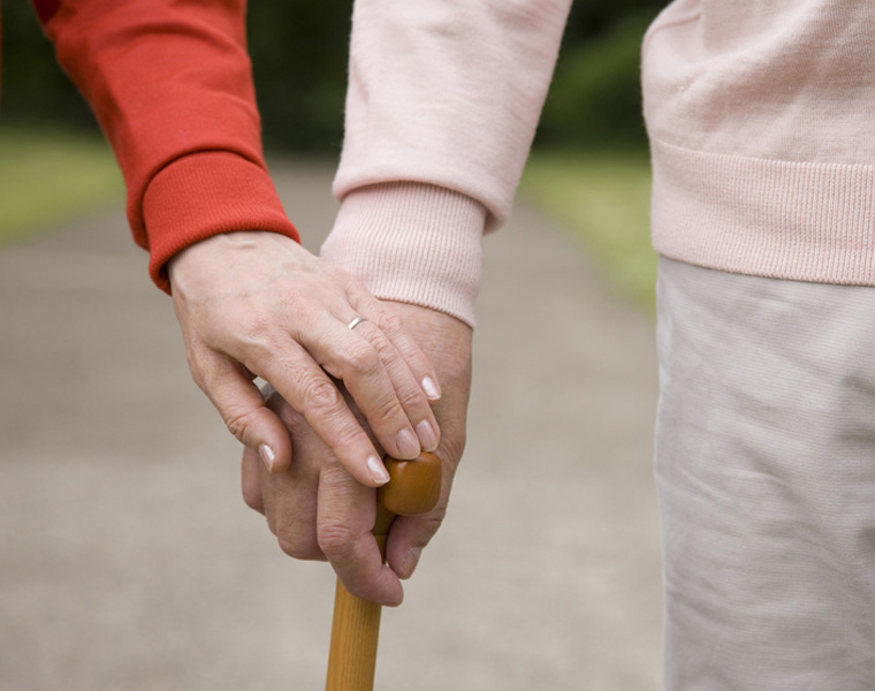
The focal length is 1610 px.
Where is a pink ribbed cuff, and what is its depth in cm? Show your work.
Location: (412, 245)
Edges: (337, 217), (481, 272)
Span in the image = sqrt((481 - 337)**2 + (272 - 217)**2) = 154 px
Real span ~ 8.1 cm
Depth = focal length * real span / span in the image = 1610 * 8.1 / 154 = 84.7 cm
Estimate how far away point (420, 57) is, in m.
0.860
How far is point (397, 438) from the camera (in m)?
0.788
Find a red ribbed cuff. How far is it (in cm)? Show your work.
Location: (207, 205)
Edges: (145, 226), (272, 183)
Span in the image = sqrt((272 - 145)**2 + (226 - 183)**2) = 134 px
Real span ~ 7.0 cm
Depth = focal length * real span / span in the image = 1610 * 7.0 / 134 = 84.1 cm
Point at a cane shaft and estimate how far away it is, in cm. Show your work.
Location: (352, 642)
Edges: (349, 690), (378, 539)
Span in the image = sqrt((378 - 349)**2 + (690 - 539)**2) = 154 px
Real span ~ 7.8 cm
Depth = focal length * real span / span in the image = 1610 * 7.8 / 154 = 81.5 cm
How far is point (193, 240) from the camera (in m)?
0.829
